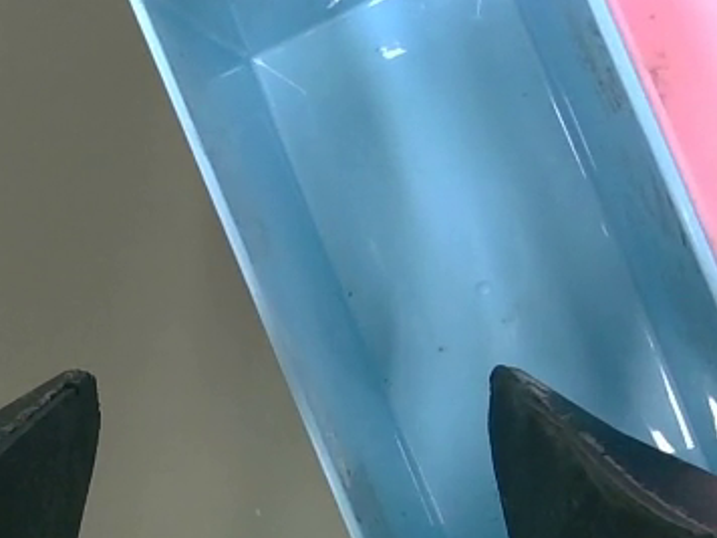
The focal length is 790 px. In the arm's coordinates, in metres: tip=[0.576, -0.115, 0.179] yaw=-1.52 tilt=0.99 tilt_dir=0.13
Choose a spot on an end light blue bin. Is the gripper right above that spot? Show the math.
End light blue bin: pixel (436, 202)
Spot straight below the gripper: (289, 384)
Offset right in the picture ≈ 0.030 m
Offset up in the picture ≈ 0.045 m
Picture right, in the arm's axes = (cos(yaw), sin(yaw)) = (cos(-1.52), sin(-1.52)) = (0.051, -0.999)
Picture up, in the arm's axes = (-sin(yaw), cos(yaw)) = (0.999, 0.051)
Move = offset right × picture right + offset up × picture up = 0.030 × (0.051, -0.999) + 0.045 × (0.999, 0.051) = (0.046, -0.028) m
Target = tip + move = (0.576, -0.115) + (0.046, -0.028) = (0.622, -0.143) m
Distance to move = √(0.046² + (-0.028)²) = 0.054 m
Lined up (within 0.02 m)? 0.054 ≥ 0.02, so no
